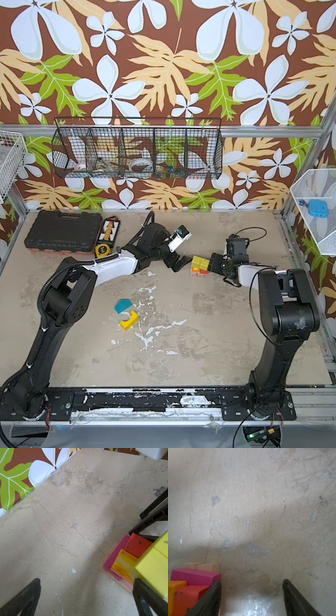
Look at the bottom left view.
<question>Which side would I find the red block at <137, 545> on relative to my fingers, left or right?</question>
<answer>Right, no doubt.</answer>
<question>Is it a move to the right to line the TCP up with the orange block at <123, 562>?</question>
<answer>yes</answer>
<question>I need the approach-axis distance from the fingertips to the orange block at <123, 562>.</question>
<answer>Roughly 0.027 metres ahead of the tips.</answer>
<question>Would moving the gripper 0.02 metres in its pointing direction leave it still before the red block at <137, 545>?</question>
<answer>yes</answer>
